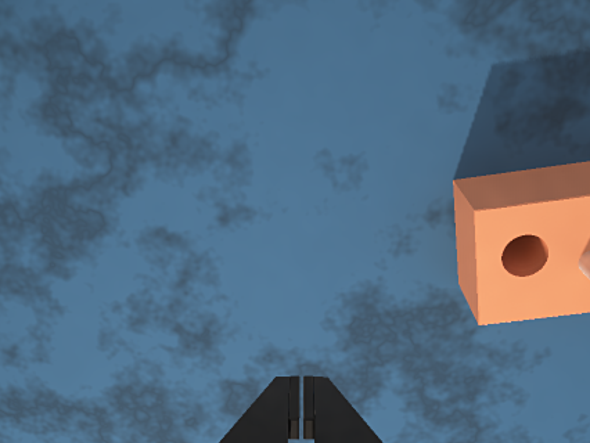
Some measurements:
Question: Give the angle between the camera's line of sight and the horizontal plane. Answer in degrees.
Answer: 69 deg

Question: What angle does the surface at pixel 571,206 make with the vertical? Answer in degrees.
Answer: 90 deg

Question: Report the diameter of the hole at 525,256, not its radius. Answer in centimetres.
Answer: 2 cm

